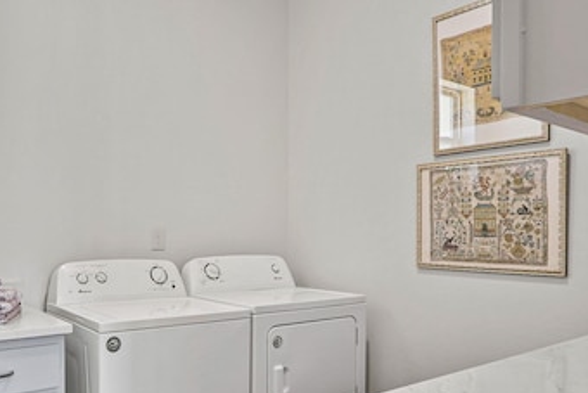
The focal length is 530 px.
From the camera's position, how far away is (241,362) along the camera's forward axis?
7.06ft

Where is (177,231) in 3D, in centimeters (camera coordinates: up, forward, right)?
(-18, 271, -62)

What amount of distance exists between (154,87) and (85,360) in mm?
1441

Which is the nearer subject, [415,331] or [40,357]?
[40,357]

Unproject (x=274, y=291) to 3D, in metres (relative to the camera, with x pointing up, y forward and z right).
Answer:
(-0.51, 2.80, -0.12)

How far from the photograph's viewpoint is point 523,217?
7.59 feet

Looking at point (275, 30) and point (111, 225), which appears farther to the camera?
point (275, 30)

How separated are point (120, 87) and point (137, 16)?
1.26 feet

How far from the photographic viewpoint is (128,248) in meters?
2.50

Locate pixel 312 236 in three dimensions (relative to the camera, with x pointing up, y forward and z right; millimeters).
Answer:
(-236, 3102, 90)

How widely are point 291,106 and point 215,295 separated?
131 cm

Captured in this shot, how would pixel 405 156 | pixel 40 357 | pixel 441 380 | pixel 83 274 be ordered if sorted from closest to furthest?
pixel 441 380, pixel 40 357, pixel 83 274, pixel 405 156

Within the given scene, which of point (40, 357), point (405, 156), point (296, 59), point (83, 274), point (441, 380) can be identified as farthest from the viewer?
point (296, 59)

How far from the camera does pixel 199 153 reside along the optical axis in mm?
2845

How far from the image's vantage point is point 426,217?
260 cm

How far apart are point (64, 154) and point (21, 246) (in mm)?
464

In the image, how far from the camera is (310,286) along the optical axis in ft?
10.1

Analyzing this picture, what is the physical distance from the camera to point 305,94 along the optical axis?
3209 millimetres

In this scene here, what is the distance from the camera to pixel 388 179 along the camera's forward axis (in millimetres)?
2772

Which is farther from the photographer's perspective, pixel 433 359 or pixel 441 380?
pixel 433 359

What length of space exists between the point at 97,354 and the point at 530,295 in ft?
5.62

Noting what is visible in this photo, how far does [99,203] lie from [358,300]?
1.33 metres

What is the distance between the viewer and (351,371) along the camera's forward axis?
2558 millimetres
